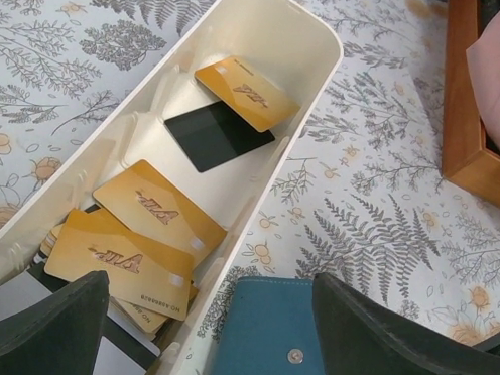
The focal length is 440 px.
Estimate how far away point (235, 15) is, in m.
0.359
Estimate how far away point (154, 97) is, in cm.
29.6
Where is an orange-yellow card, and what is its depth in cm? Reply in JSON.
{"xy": [258, 101], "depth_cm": 36.9}
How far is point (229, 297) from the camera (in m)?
0.305
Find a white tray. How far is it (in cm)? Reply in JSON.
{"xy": [255, 26], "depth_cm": 36.8}
